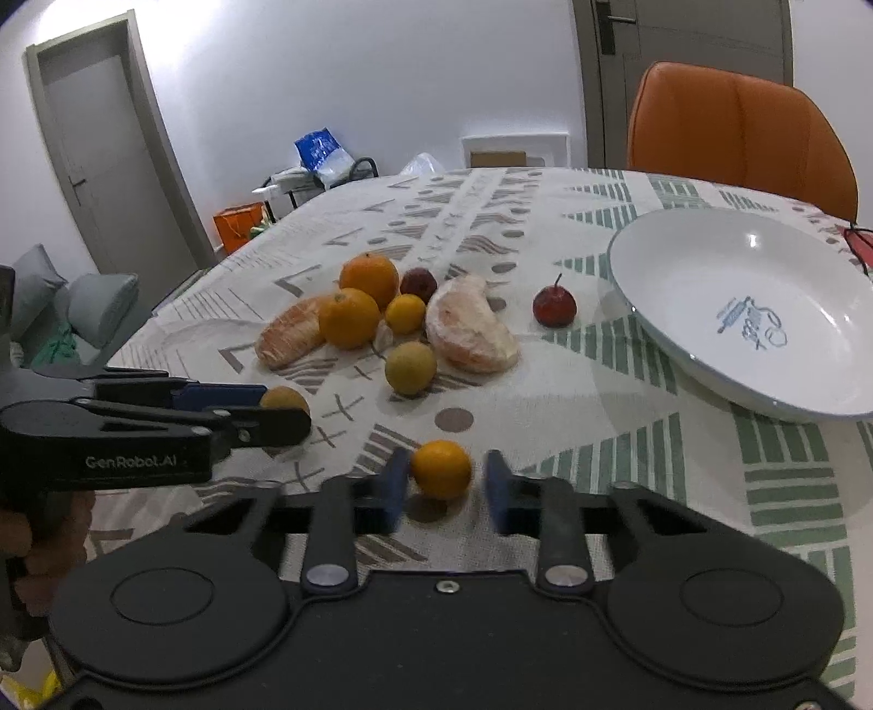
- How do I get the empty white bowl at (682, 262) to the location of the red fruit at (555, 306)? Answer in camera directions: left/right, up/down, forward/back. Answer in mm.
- Left 100 millimetres, down 36 millimetres, back 15 millimetres
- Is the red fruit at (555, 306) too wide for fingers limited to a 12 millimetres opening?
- Yes
